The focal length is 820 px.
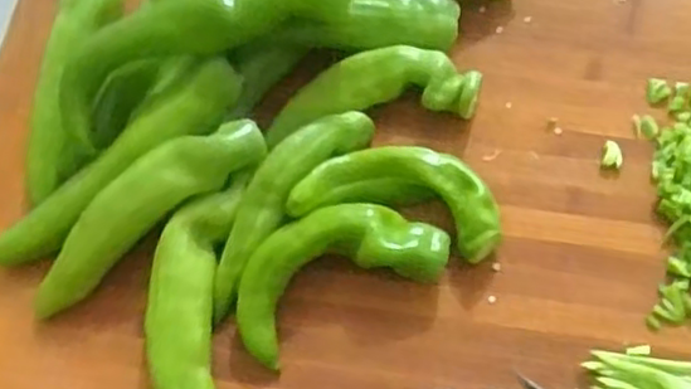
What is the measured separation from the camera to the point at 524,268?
1.821 ft

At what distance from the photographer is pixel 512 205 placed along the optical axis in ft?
1.876

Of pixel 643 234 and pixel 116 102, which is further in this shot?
pixel 116 102

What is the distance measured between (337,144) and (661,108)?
0.233 m

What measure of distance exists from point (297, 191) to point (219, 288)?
0.277ft

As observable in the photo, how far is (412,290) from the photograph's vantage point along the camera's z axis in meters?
0.559

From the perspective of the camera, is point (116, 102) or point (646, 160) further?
point (116, 102)

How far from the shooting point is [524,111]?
605mm

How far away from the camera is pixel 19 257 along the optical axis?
617 mm

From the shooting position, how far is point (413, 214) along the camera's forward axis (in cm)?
56.2

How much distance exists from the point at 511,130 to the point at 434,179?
0.083m

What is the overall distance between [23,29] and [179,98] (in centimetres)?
18.3

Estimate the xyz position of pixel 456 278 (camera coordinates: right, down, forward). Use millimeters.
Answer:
(76, 58, 559)

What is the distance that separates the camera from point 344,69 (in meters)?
0.607

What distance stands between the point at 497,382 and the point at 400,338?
72mm

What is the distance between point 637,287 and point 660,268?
0.81 inches

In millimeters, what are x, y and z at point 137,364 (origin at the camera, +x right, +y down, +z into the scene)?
(-138, 116, 575)

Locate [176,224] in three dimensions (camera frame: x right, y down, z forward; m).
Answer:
(-0.109, 0.022, 0.569)

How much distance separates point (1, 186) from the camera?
0.669 meters

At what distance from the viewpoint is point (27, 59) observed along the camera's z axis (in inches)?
27.52
